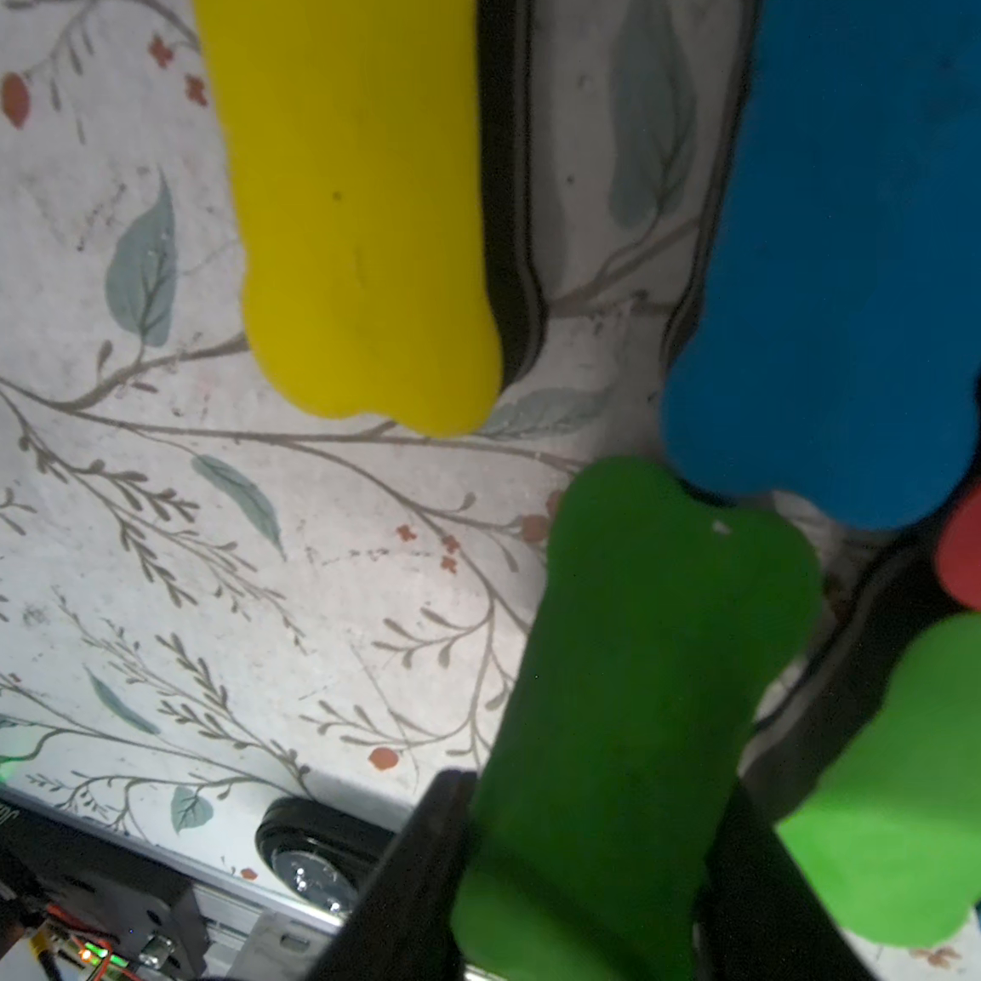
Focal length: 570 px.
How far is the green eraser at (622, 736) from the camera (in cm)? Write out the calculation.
Physical size ≈ 3.3 cm
Endpoints: (510, 698), (735, 775)
Apparent size = √((735 - 510)² + (775 - 698)²) = 238 px
Depth = focal length × physical size / apparent size = 570 × 3.3 / 238 = 7.9 cm
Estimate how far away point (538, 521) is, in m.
0.107
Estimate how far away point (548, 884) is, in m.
0.070
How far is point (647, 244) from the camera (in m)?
0.081
